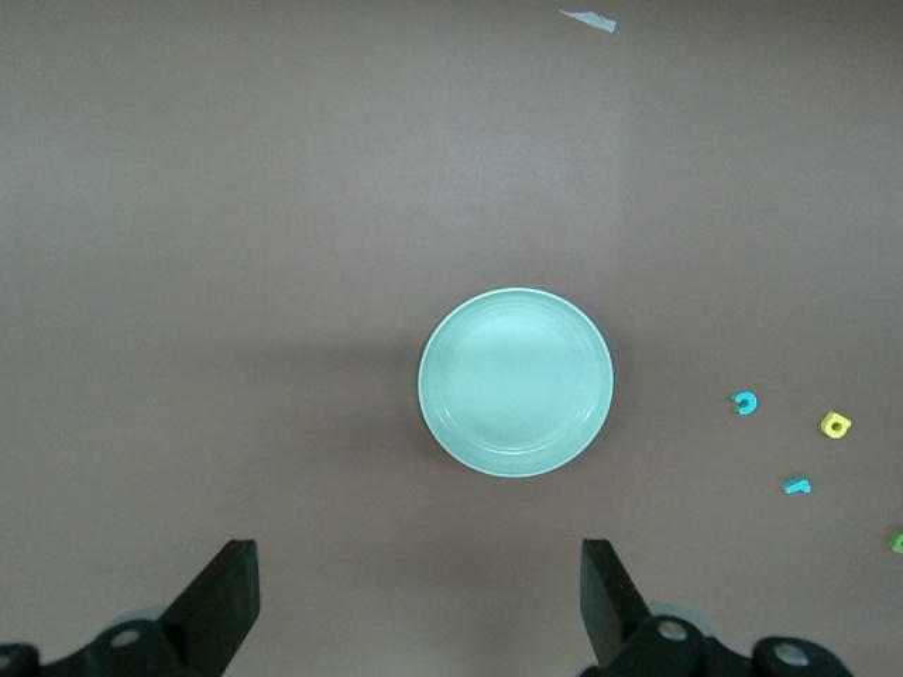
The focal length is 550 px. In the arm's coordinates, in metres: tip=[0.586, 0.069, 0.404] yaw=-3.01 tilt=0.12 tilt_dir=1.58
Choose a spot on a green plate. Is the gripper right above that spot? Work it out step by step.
Green plate: at (517, 381)
Where the gripper would land: (451, 325)
Error right in the picture ≈ 0.067 m
Error up in the picture ≈ -0.062 m
Picture right, in the arm's axes = (cos(yaw), sin(yaw)) = (cos(-3.01), sin(-3.01)) = (-0.991, -0.131)
Picture up, in the arm's axes = (-sin(yaw), cos(yaw)) = (0.131, -0.991)
Move = error right × picture right + error up × picture up = 0.067 × (-0.991, -0.131) + (-0.062) × (0.131, -0.991) = (-0.075, 0.053) m
New position = tip + move = (0.586, 0.069) + (-0.075, 0.053) = (0.511, 0.122) m
Length of the move = √((-0.075)² + 0.053²) = 0.092 m
Lined up (within 0.02 m)? 0.092 ≥ 0.02, so no
